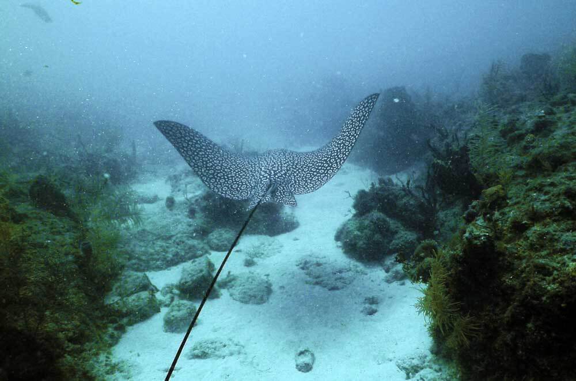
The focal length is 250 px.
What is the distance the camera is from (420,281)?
386 centimetres

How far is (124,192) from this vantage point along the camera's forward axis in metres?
9.44

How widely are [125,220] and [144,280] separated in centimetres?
283

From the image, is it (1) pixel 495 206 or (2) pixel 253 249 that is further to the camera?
(2) pixel 253 249

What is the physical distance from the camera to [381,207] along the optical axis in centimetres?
667

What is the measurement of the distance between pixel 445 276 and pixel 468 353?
752 mm

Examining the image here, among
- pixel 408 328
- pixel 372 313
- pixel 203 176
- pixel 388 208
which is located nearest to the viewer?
pixel 408 328

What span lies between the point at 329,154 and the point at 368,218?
72.4 inches

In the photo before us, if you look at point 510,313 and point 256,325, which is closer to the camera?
point 510,313

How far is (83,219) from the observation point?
17.5ft

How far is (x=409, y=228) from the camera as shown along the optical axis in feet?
19.6

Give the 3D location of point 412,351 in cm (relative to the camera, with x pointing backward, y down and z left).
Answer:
(-321, 207, -160)

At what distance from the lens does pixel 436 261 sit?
313cm

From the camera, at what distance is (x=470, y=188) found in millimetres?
5137

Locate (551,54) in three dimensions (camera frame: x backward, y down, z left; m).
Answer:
(-17.88, -9.72, -18.84)

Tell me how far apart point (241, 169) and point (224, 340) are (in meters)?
3.39

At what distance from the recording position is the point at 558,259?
74.8 inches

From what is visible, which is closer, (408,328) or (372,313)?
(408,328)

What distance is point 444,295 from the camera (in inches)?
113

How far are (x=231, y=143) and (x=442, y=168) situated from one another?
1520 cm

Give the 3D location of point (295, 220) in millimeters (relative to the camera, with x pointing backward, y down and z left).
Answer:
(-8398, 1006, -261)

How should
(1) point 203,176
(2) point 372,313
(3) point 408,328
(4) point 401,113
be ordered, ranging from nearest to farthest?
1. (3) point 408,328
2. (2) point 372,313
3. (1) point 203,176
4. (4) point 401,113

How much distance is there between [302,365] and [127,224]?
19.5 feet
